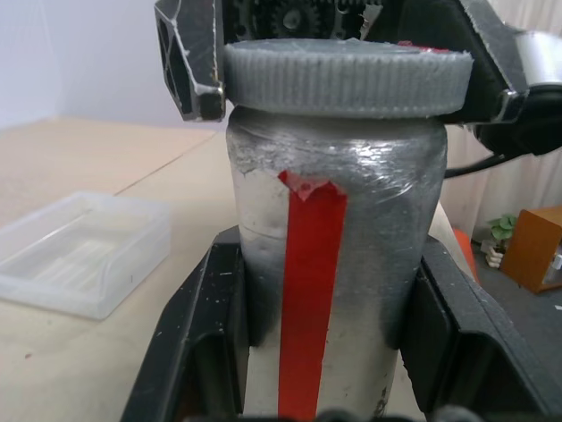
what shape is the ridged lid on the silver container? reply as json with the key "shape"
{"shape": "round"}

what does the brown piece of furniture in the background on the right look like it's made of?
wood

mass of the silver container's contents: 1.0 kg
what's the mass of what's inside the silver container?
1.0 kg

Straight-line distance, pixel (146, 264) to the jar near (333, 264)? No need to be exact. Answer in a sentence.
It comes to 242 mm.

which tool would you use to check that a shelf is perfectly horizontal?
a spirit level

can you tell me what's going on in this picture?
a silver container with a ridged grey lid and a red stripe down its side sits between the black parts of a gripper. behind it there's a pale tabletop with an empty see-through tray on the left. further back on the right you can see a brown piece of furniture and a green plant near the floor.

